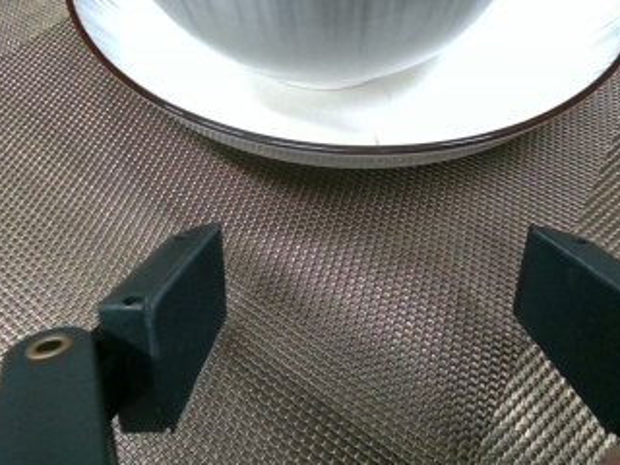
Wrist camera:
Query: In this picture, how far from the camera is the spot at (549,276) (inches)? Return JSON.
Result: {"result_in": 3.2}
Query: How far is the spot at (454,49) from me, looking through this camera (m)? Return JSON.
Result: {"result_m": 0.151}
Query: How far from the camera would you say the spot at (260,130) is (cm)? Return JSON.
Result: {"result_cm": 13.3}
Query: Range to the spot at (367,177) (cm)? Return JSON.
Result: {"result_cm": 13.4}
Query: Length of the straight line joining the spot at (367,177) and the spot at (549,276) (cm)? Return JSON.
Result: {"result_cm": 6.6}
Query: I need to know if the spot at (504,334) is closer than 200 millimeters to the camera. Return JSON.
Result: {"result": true}
